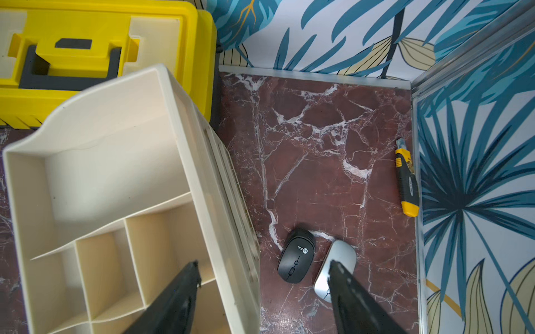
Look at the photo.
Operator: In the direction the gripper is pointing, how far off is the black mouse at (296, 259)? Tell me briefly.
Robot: Roughly 18.7 cm ahead of the tips.
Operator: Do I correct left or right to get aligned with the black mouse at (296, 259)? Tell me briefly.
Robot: Hmm, right.
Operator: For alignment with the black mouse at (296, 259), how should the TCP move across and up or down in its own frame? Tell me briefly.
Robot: Shift 6.3 cm right and 22.7 cm down.
